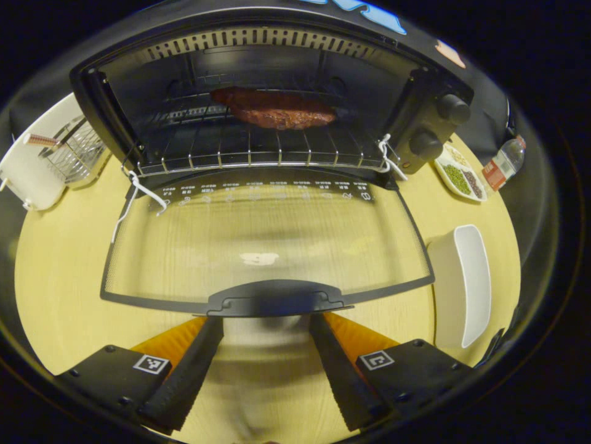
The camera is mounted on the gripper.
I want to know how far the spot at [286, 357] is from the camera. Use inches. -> approx. 4.9 in
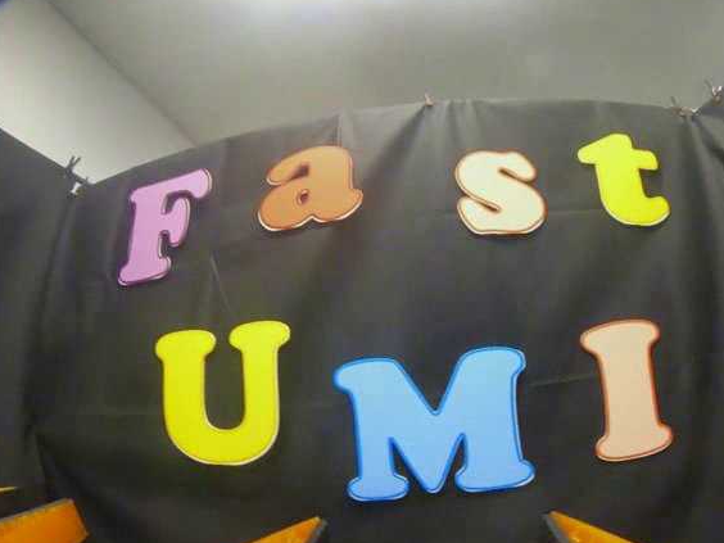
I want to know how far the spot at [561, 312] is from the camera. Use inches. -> approx. 27.2 in
